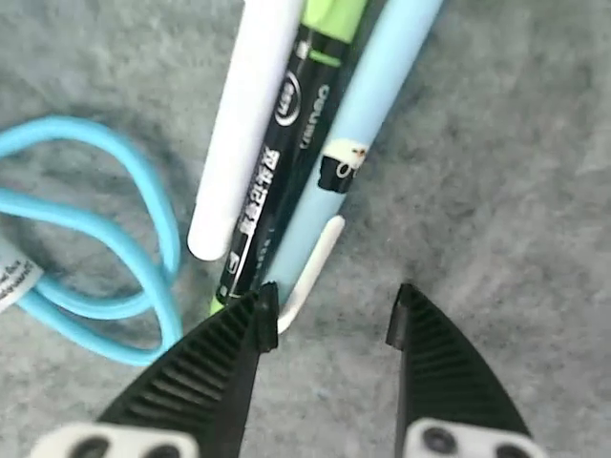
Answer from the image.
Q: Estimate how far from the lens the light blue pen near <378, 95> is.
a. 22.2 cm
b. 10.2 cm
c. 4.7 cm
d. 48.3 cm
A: b
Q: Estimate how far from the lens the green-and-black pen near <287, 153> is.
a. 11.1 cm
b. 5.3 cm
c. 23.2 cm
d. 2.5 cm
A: a
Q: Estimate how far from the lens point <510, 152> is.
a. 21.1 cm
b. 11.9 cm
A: b
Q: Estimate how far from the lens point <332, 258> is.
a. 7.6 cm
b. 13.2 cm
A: b
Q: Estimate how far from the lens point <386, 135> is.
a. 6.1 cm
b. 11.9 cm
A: b
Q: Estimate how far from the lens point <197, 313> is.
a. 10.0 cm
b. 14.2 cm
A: b
